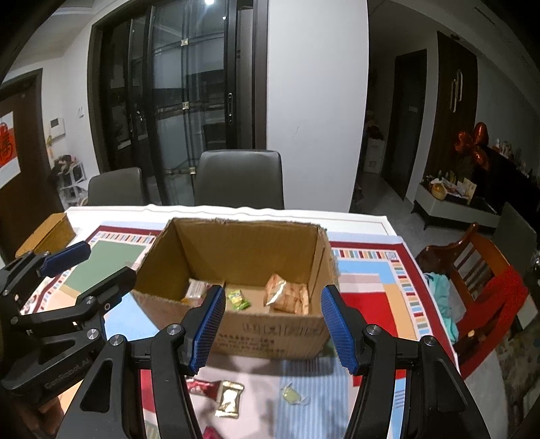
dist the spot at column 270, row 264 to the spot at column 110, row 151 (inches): 79.5
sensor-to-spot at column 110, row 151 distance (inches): 54.8
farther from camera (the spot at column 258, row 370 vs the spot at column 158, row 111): spot at column 158, row 111
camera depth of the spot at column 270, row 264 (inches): 13.3
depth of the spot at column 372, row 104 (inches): 113.9
